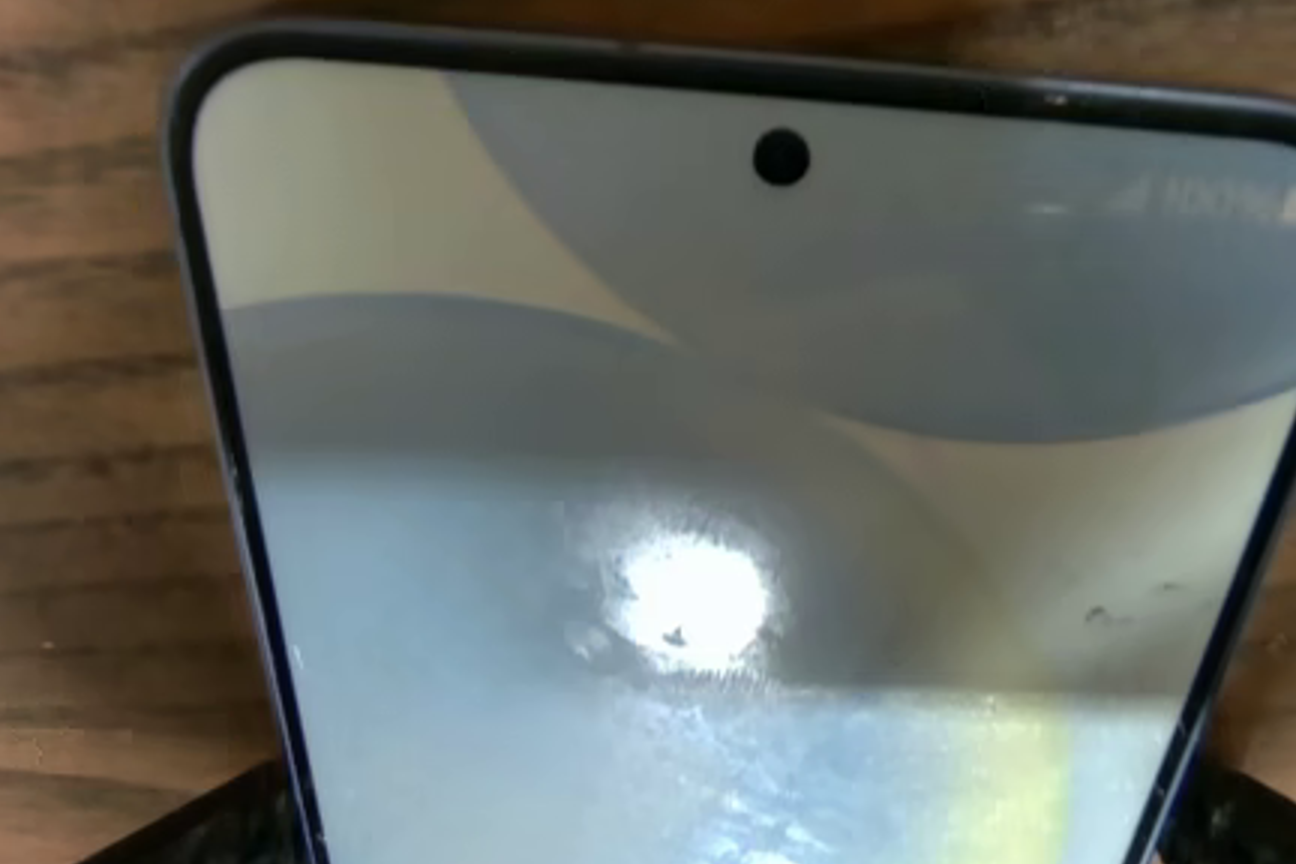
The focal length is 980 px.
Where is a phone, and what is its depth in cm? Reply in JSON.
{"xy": [772, 376], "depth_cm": 6.9}
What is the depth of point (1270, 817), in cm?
8.2
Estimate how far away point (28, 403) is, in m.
0.075
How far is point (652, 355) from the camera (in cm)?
6.8
